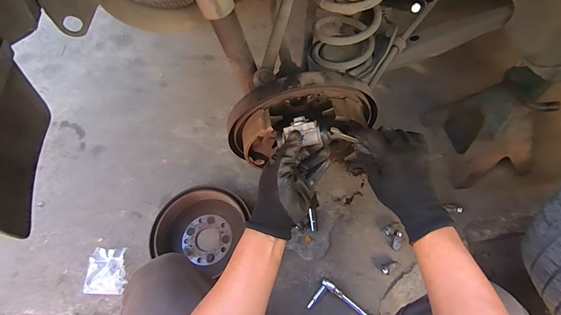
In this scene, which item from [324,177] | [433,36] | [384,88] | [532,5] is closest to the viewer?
[532,5]

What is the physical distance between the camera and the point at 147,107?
1107 millimetres

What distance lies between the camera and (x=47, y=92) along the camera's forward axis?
1192mm

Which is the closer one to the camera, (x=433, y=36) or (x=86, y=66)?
(x=433, y=36)

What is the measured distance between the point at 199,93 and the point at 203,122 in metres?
0.12

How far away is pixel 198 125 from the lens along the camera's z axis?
106.9 centimetres

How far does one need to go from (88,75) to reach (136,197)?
0.60 m

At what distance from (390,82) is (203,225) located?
0.80 metres

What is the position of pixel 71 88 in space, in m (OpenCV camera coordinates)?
(-0.796, -0.265, 1.196)

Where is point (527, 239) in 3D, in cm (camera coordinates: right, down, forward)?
(40.7, 13.4, 51.7)

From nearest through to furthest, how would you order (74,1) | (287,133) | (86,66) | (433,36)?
(287,133), (74,1), (433,36), (86,66)

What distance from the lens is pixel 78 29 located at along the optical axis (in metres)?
0.56

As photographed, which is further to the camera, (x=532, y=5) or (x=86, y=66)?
(x=86, y=66)

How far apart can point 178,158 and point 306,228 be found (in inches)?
18.40

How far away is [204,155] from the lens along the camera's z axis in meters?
1.01

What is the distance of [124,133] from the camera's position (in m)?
1.06

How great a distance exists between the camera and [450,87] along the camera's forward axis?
1.05 metres

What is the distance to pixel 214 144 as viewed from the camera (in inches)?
40.64

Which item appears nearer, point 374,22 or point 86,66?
point 374,22

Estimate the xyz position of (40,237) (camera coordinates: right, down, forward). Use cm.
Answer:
(-68.2, 22.8, 89.3)

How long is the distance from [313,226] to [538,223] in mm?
492

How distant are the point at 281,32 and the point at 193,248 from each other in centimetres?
59.8

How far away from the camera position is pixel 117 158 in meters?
1.01
